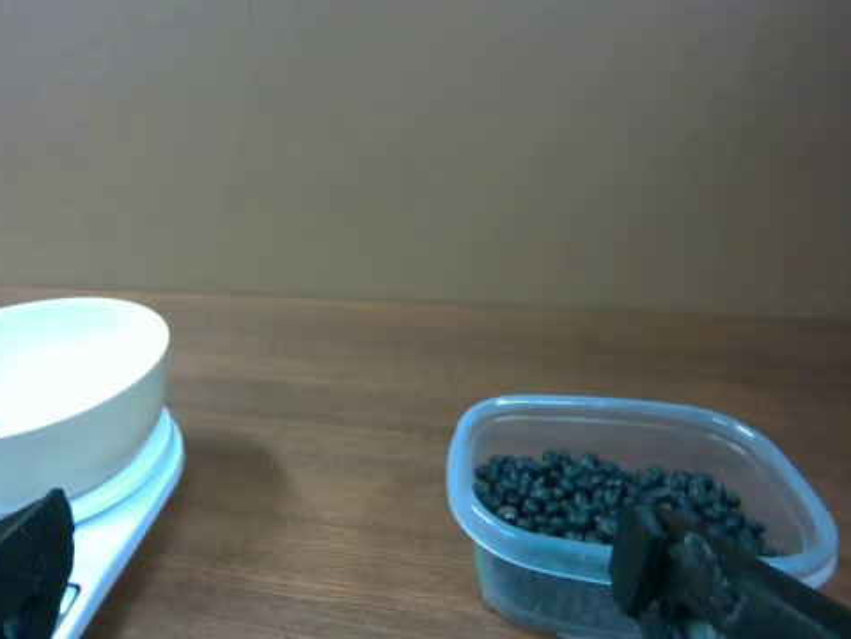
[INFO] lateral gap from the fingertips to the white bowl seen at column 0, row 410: left: 24 centimetres
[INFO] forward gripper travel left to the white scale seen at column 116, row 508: 18 centimetres
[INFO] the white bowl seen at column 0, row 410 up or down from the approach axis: down
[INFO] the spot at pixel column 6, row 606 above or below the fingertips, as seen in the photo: below
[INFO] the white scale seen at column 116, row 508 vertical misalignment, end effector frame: down: 16 centimetres
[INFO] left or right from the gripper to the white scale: left
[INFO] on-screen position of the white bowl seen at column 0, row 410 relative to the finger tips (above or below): above
